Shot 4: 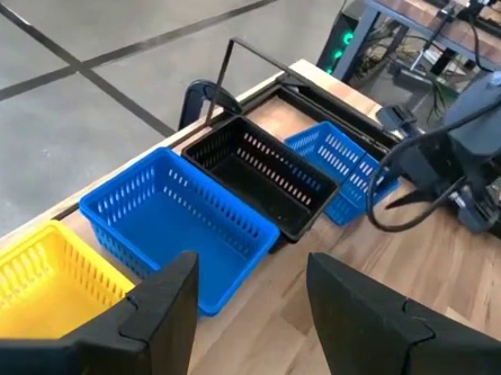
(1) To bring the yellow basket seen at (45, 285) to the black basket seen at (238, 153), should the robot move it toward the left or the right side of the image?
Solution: right
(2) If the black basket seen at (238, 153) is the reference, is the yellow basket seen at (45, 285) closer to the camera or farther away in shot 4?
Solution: closer
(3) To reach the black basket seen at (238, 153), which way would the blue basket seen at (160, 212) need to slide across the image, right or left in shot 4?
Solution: right
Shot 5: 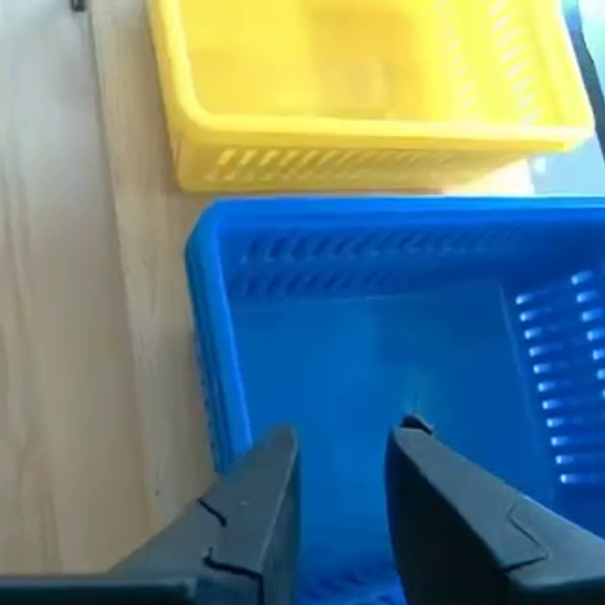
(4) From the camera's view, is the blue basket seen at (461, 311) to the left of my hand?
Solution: no
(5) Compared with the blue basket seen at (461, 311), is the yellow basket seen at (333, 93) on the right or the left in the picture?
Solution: left
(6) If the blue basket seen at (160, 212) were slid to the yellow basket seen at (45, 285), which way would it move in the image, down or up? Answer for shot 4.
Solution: down
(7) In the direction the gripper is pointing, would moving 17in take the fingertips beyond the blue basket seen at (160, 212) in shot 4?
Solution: yes
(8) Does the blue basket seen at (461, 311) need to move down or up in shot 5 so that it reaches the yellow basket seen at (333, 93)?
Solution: up
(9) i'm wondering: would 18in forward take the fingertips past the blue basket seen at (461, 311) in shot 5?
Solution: yes
